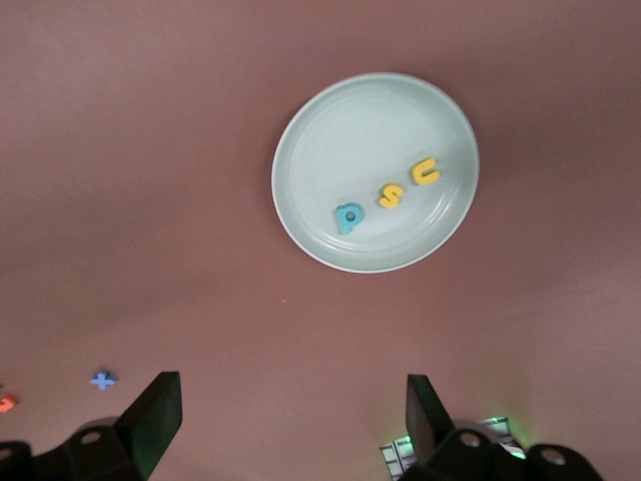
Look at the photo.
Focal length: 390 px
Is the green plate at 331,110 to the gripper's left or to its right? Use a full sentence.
To reach the green plate at 331,110, the hand has to go right.

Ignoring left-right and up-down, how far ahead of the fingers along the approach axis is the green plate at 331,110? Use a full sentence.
Counting only the direction the gripper points, the green plate at 331,110 is ahead of the jaw tips by 0.210 meters.

